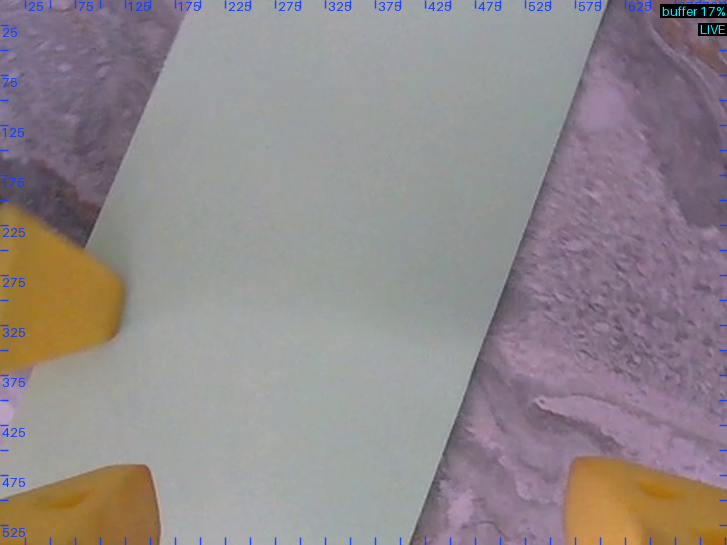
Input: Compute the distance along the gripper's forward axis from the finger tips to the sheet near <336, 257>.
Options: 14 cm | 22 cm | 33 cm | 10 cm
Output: 10 cm
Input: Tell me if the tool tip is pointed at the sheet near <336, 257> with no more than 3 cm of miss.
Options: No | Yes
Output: Yes
